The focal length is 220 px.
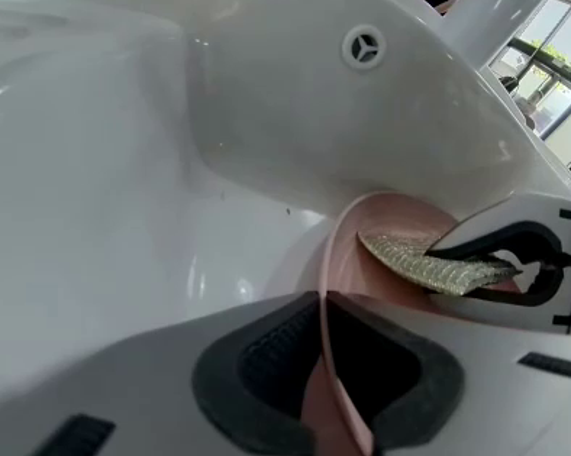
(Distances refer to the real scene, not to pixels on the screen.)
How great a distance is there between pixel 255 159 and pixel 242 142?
0.015 meters

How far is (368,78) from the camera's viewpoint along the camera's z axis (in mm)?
109

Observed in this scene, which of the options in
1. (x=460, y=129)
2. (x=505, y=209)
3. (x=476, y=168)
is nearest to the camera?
(x=505, y=209)

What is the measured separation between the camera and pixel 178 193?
11.5cm

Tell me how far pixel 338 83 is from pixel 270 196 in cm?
8.9

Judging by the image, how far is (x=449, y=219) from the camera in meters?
0.206

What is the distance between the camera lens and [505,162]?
0.162 m

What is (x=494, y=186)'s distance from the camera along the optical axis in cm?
18.8

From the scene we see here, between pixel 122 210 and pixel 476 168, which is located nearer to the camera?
pixel 122 210

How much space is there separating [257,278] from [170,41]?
13.4 centimetres

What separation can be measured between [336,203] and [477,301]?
127 mm

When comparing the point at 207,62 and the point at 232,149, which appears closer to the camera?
the point at 207,62

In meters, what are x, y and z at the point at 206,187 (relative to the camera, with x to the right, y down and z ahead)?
(-0.049, -0.024, 0.131)

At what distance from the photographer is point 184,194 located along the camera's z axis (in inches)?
4.67

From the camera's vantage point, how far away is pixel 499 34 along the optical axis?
7.4cm

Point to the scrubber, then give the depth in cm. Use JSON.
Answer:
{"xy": [429, 259], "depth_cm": 13.3}

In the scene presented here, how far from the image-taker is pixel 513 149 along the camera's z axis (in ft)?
0.491

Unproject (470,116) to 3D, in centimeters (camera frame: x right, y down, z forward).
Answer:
(15.1, -8.7, 12.6)
